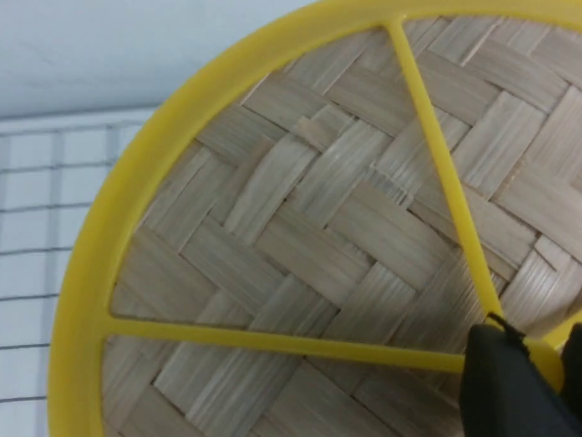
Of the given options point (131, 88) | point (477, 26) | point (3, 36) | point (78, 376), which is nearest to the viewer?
point (78, 376)

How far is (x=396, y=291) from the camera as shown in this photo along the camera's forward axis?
0.434 feet

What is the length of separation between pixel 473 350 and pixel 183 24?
1.399 feet

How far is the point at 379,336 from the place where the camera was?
0.130 meters

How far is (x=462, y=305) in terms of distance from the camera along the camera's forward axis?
12.9 cm

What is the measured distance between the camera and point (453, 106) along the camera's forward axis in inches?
6.00

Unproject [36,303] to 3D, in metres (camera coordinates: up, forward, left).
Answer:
(-0.067, 0.463, 0.201)

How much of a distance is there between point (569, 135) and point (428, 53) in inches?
1.72

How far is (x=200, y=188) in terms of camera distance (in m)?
0.150

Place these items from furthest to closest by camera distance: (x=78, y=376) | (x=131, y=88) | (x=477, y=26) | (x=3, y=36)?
(x=131, y=88), (x=3, y=36), (x=477, y=26), (x=78, y=376)

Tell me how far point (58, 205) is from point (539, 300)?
0.458 metres

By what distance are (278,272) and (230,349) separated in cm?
2.1

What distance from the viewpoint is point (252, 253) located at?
0.140m

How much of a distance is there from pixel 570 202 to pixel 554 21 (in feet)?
0.177

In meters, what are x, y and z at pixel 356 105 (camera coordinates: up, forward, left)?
(0.030, 0.154, -0.018)

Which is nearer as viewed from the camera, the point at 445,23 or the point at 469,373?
the point at 469,373

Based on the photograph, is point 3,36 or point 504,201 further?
point 3,36

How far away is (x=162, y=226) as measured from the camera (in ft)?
0.487

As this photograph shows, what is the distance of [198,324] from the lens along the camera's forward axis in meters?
0.136

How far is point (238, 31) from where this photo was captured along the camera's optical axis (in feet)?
1.585

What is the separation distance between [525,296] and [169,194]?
91 millimetres

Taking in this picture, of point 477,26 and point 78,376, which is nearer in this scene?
point 78,376

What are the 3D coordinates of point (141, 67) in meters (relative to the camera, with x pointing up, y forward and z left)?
(0.133, 0.511, 0.131)
